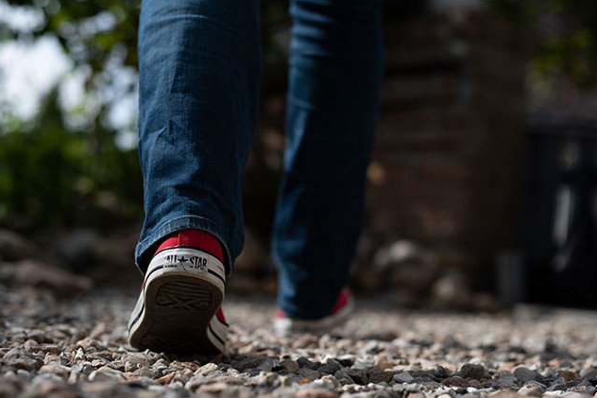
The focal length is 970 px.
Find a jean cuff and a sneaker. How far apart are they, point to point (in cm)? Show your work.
Jean cuff: pixel (173, 228), depth ≈ 99.0 cm
Sneaker: pixel (181, 301), depth ≈ 101.3 cm
Gap in the image plane ≈ 7.6 cm
Depth gap = 101.3 − 99.0 = 2.3 cm
Straight-line distance = √(gap in the image plane² + depth gap²) = √(7.6² + 2.3²) = 7.9 cm
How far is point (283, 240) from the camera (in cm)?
137.5
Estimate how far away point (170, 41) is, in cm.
103.3
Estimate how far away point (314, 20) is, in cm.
126.0
